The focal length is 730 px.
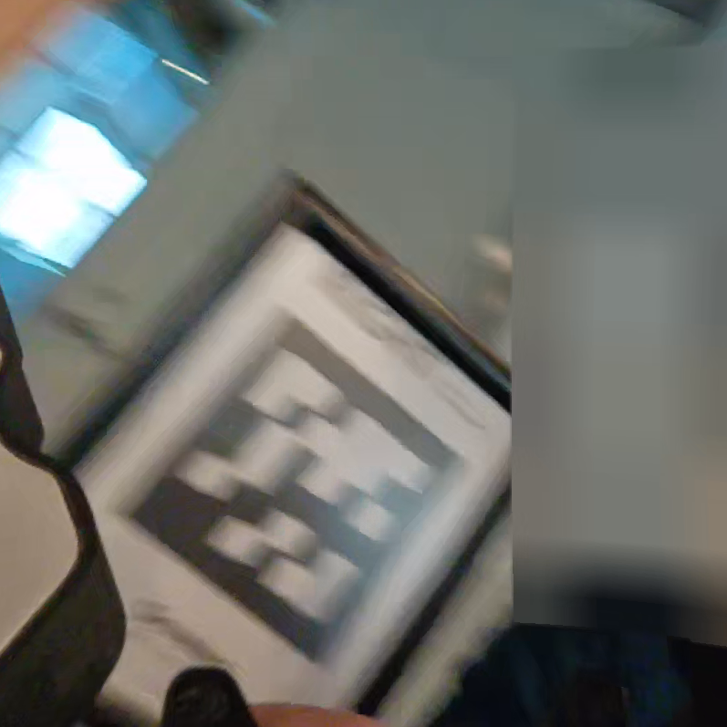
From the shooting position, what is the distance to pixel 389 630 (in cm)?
47.4

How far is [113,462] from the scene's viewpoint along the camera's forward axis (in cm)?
42.7

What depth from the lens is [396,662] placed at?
0.474m

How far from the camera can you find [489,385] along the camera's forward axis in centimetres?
48.5

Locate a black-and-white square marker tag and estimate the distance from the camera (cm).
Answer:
[306, 488], 46.0 cm

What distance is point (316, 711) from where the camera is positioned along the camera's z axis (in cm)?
20.1

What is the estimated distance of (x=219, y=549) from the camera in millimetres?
446
